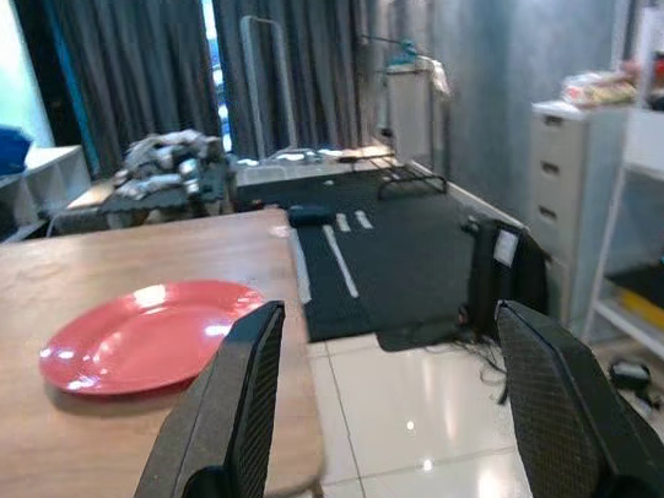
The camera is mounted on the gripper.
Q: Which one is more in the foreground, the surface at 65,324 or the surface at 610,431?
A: The surface at 610,431
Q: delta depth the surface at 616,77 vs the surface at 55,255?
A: 22.6 in
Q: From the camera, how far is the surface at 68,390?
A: 15.4 in
